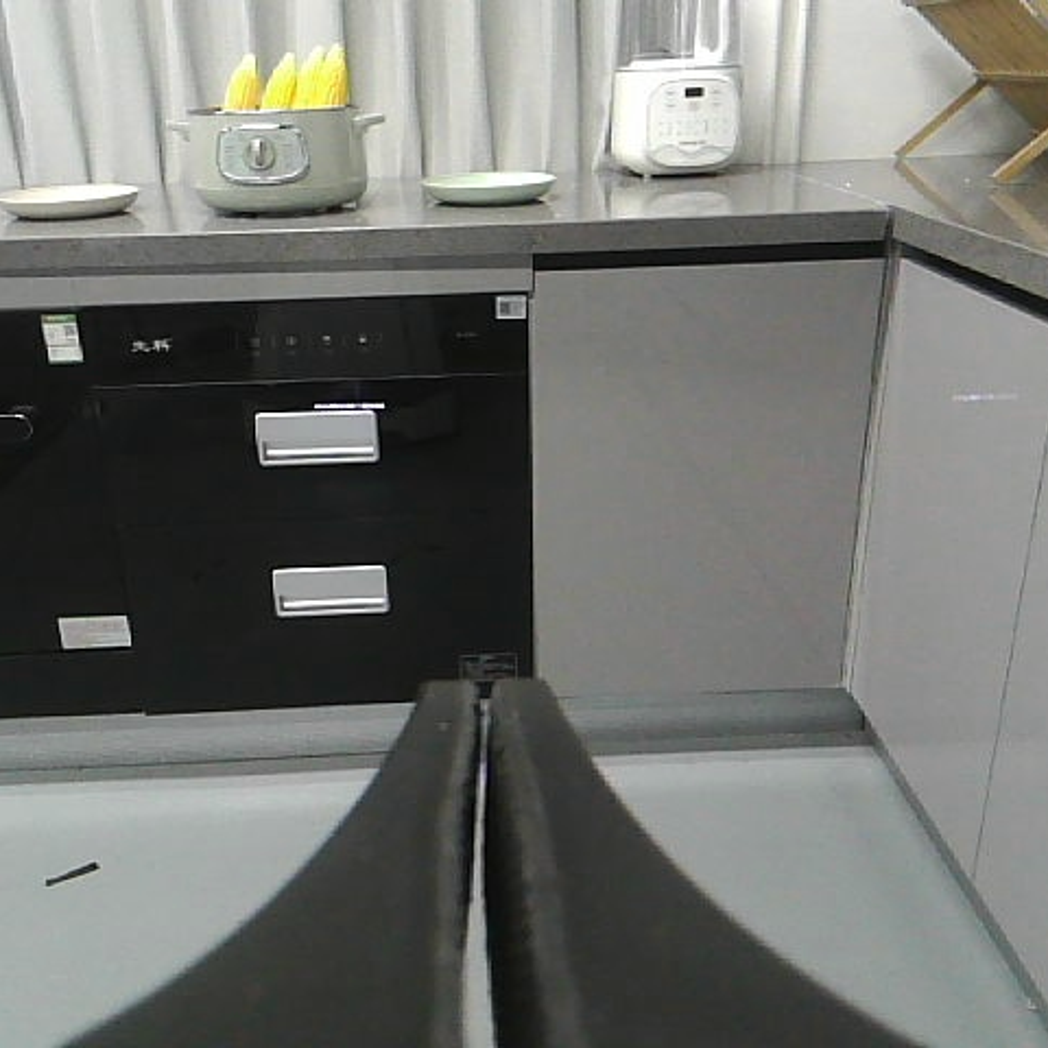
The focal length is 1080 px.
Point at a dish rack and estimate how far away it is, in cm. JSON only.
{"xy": [1022, 49], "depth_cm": 157.8}
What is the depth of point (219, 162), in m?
1.456
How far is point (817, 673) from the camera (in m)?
1.667
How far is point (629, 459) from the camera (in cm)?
151.9
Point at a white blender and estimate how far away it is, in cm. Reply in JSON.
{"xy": [677, 44], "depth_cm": 180.3}
